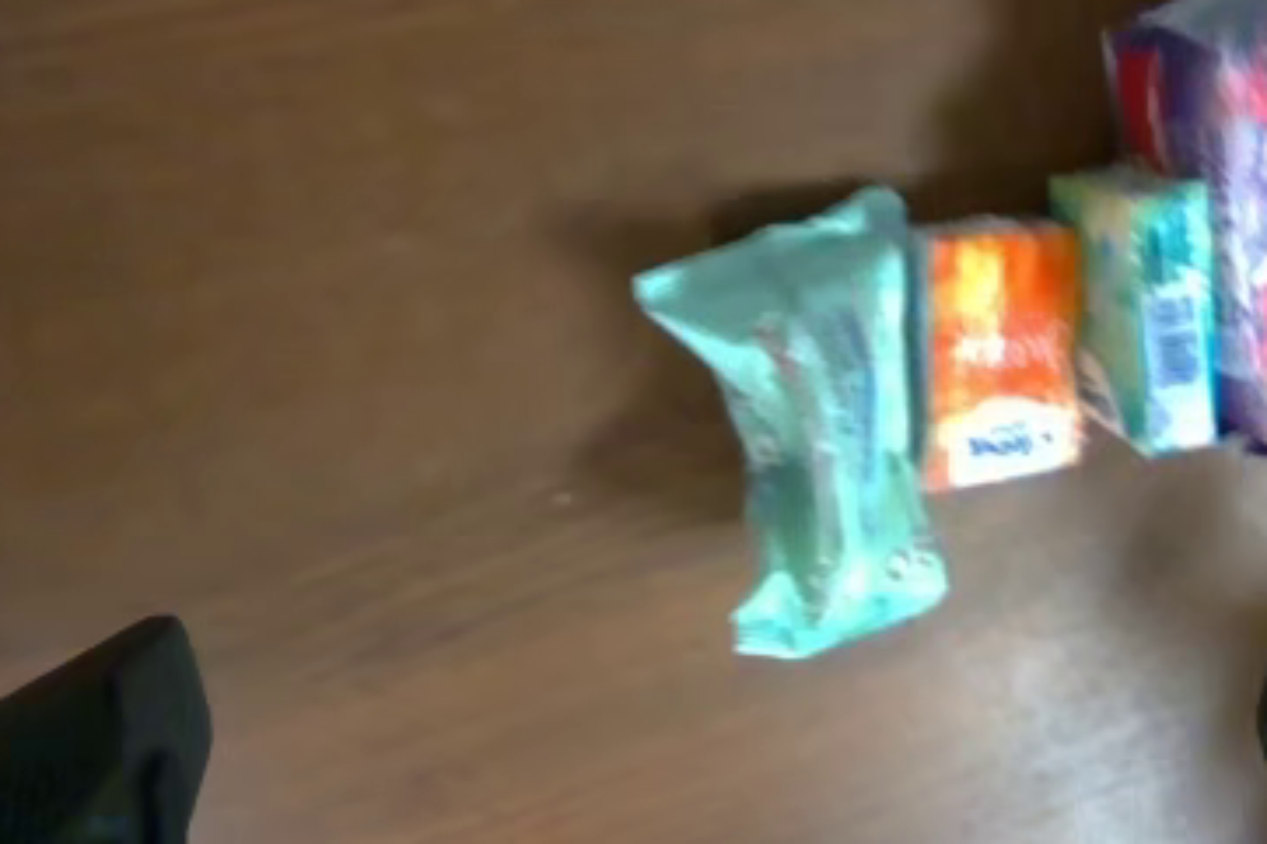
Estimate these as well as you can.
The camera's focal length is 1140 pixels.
If I poke the right side of the orange packet at [999, 267], as seen in the image, does it move closer to the pale green packet at [789, 302]? Answer: Yes
If the image is rotated 180 degrees, which side of the orange packet at [999, 267] does the pale green packet at [789, 302] end up on: right or left? Answer: Right
